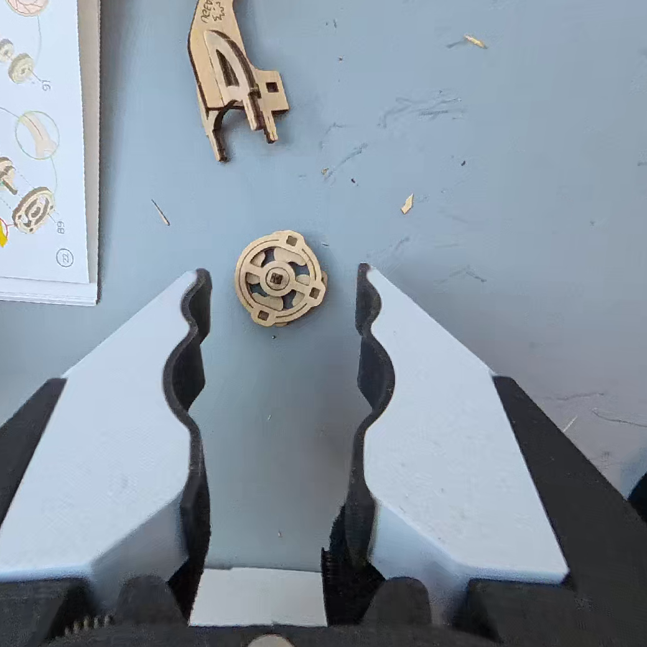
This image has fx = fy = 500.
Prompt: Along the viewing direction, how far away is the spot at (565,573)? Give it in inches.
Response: approximately 2.6 inches

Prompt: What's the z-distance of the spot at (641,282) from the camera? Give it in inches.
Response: approximately 6.8 inches

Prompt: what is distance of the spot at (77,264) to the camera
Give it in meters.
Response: approximately 0.166 meters

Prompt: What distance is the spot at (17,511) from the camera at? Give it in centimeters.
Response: approximately 6.7 centimeters

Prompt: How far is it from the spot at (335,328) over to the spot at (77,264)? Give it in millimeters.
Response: approximately 92 millimeters

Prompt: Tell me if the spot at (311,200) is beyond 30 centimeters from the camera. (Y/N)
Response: N

